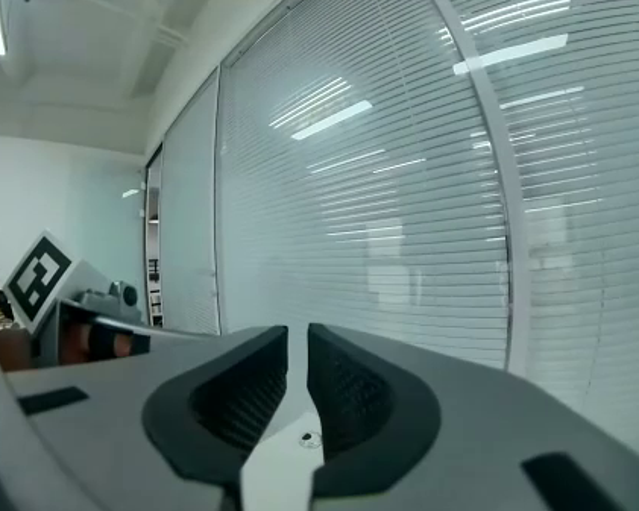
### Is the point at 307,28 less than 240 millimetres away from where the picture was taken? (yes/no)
No.

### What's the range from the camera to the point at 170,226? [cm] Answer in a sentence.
The depth of the point at 170,226 is 143.0 centimetres.

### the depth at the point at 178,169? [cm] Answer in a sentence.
Measured from the camera, the point at 178,169 is 133.2 centimetres away.

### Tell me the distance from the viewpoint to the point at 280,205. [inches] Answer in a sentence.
The point at 280,205 lies at roughly 29.0 inches from the camera.

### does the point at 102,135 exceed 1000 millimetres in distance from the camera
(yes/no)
Yes.

